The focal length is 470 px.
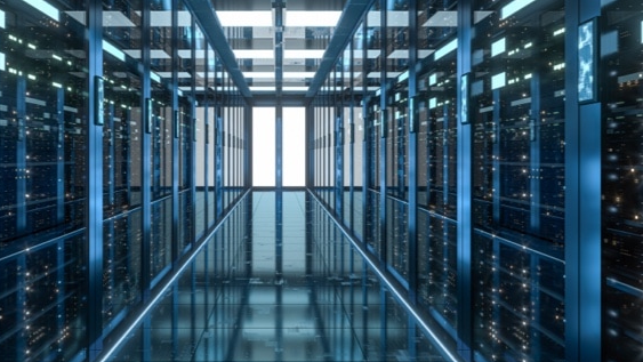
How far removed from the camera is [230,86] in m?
14.5

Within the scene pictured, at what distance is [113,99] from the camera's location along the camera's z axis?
1082 cm

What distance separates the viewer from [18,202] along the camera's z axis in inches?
335

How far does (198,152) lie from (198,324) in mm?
21215

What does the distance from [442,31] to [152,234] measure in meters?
6.79

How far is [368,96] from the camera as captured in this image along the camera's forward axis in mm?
9443

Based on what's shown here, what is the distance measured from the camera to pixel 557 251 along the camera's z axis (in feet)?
24.0

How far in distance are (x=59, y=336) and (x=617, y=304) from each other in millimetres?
5277

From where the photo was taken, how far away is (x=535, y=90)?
983cm

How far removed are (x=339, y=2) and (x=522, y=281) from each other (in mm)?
4752

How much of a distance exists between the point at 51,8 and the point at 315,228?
21.7 ft

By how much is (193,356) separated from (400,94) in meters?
5.45

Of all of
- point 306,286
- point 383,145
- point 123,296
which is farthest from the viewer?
point 383,145

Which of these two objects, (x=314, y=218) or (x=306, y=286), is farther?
(x=314, y=218)

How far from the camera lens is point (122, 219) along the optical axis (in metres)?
12.1

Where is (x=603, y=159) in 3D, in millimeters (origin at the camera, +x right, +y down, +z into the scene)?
(1030, -81, 1833)

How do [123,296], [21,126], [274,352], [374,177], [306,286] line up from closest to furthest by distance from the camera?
[274,352] < [123,296] < [306,286] < [21,126] < [374,177]

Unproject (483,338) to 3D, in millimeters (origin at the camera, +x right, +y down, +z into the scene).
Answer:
(1130, 1109, 3452)

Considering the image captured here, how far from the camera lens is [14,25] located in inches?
313

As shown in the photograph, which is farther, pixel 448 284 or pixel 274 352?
pixel 448 284

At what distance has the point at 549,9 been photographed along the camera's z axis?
928cm

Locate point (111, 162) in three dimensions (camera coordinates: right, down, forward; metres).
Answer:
(-4.60, -0.40, 9.89)

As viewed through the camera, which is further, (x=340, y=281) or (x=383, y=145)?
(x=383, y=145)
